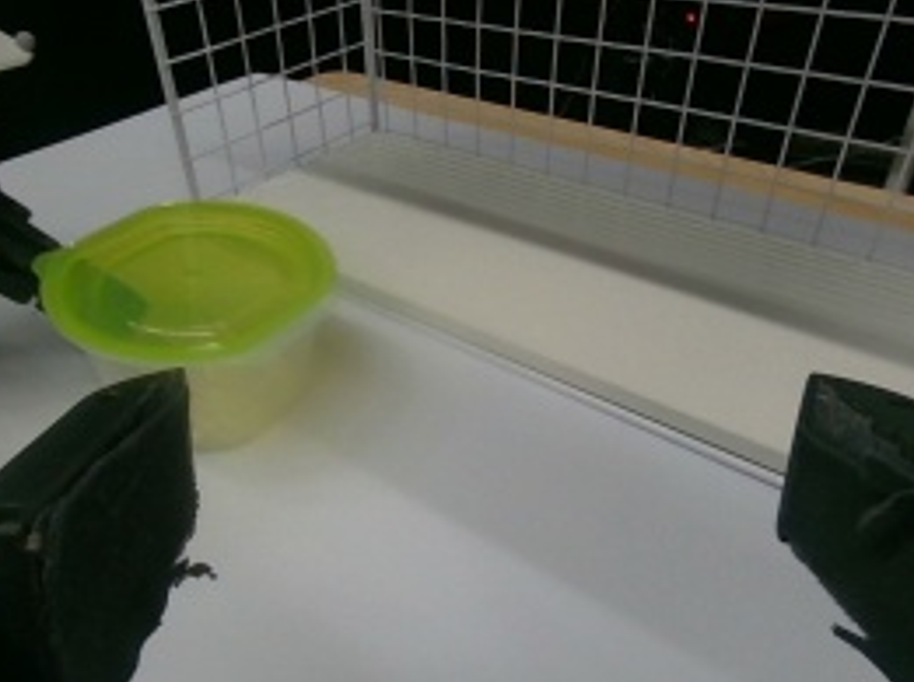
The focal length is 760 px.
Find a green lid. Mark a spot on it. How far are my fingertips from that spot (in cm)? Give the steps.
Where the fingertips would meet: pixel (472, 424), depth ≈ 11.2 cm
Green lid: pixel (180, 285), depth ≈ 33.9 cm
Forward = object depth − fingertip depth = 33.9 − 11.2 = 22.7 cm
Right of the fingertips ≈ -11.2 cm
Down from the fingertips ≈ -4.9 cm
Straight-line distance = √(forward² + right² + down²) = √(22.7² + (-11.2)² + (-4.9)²) = 25.8 cm
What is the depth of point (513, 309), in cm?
34.5
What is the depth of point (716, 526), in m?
0.26
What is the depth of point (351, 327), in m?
0.36
